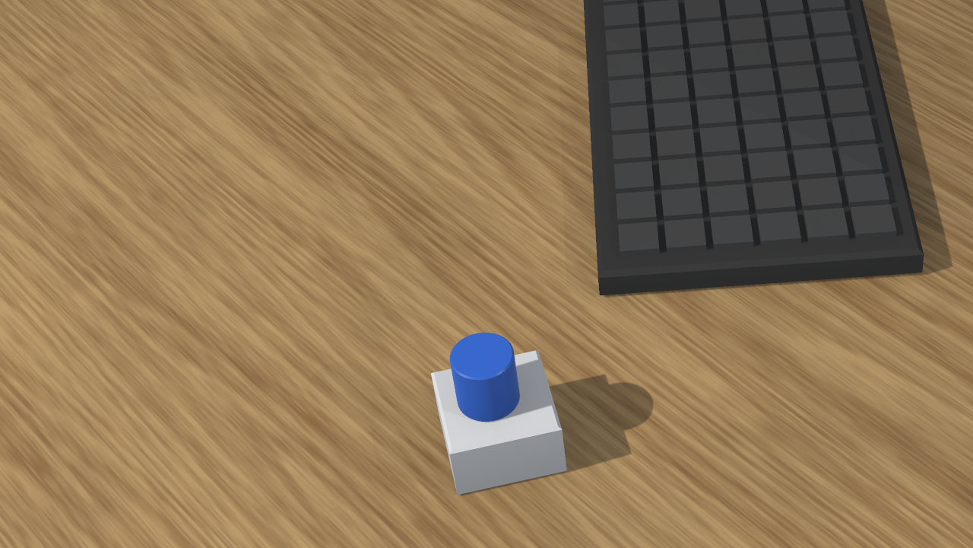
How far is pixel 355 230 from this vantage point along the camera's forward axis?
77.7cm

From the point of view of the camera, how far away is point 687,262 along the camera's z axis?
720 millimetres

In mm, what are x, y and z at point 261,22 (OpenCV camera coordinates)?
(-113, -126, 895)

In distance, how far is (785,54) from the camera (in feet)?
2.639

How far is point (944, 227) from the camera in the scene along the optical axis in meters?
0.739

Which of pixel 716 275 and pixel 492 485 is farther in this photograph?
pixel 716 275

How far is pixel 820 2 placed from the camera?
82.9cm

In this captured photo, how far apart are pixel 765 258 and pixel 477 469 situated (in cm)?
15.2

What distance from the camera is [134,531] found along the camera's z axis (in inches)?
26.39

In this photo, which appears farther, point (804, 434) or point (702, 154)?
point (702, 154)

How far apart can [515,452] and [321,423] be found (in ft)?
0.287

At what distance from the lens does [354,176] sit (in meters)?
0.802

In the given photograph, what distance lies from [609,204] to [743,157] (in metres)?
0.063

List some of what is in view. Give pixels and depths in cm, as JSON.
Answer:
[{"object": "block", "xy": [505, 438], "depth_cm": 65.0}]

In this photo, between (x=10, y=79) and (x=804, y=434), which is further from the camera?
(x=10, y=79)

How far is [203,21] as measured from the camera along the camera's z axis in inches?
35.47

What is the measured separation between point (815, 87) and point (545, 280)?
15.3cm

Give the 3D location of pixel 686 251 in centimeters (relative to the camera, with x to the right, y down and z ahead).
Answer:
(8.1, -0.9, 72.5)
